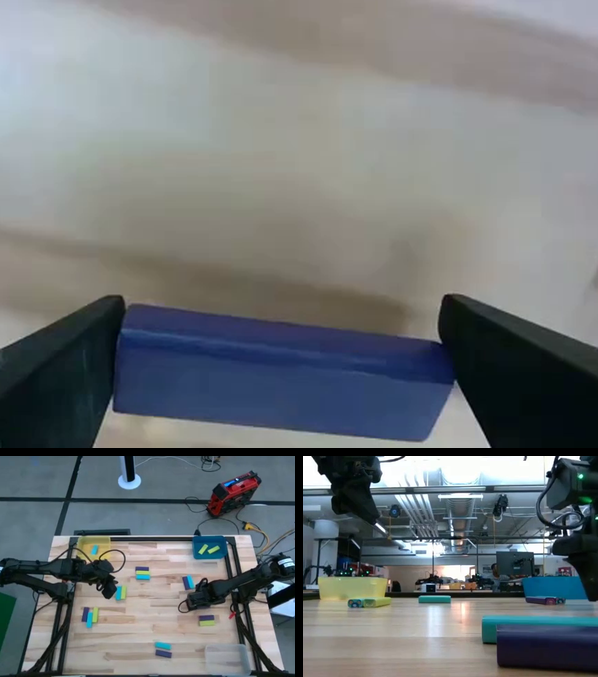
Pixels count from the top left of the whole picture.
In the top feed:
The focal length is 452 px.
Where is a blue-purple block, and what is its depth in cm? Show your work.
Position in the image: (281, 375)
Edge pixels: (117, 357), (448, 392)
Span in the image = √((448 − 117)² + (392 − 357)²) = 333 px
Physical span ≈ 7.4 cm
Depth = focal length × physical span / span in the image = 452 × 7.4 / 333 = 10.0 cm
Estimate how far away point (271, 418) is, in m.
0.103
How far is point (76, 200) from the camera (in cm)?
11.8
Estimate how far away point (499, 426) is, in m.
0.087
